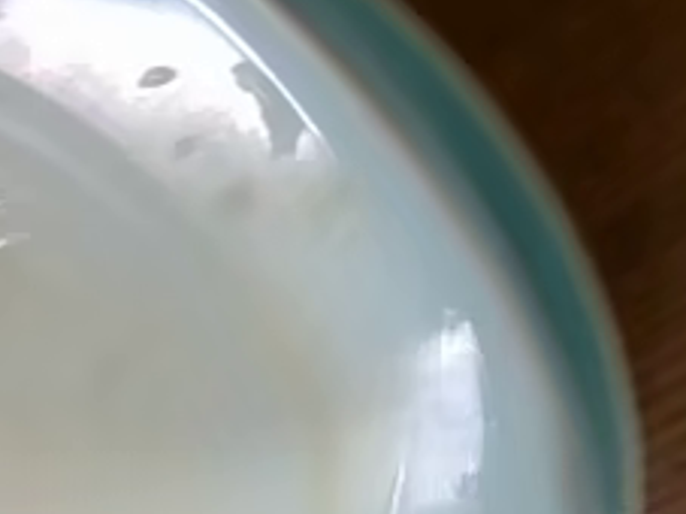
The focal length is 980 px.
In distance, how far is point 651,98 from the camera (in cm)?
12.5

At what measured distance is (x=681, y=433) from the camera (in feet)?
0.466

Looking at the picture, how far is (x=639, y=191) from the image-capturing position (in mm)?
130

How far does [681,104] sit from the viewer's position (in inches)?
4.88

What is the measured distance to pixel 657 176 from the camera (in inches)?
5.06

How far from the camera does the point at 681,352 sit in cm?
13.7

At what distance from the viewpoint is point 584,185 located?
0.132m

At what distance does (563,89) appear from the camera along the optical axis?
0.128m

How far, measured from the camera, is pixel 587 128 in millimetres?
129
